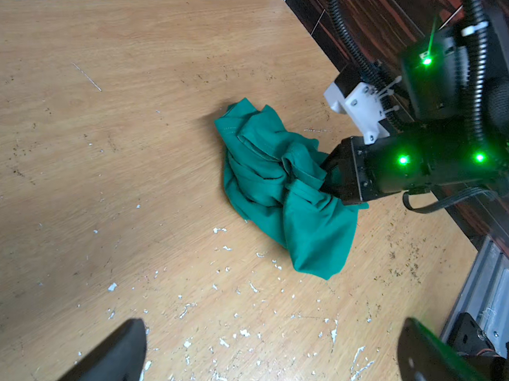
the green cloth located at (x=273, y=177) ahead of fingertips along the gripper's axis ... 0.223 metres.
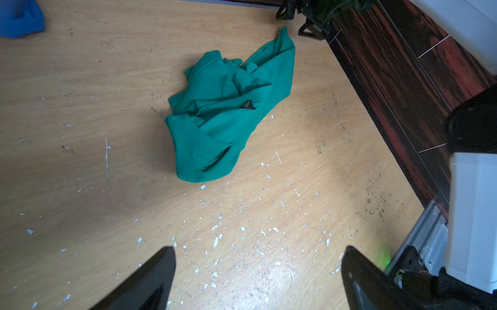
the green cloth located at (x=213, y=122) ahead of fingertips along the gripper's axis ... 0.191 metres.
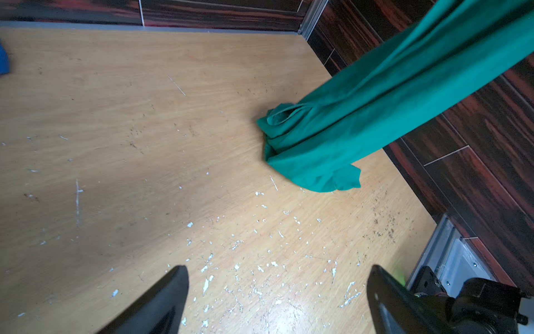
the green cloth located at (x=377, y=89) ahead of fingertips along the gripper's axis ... 0.183 metres.
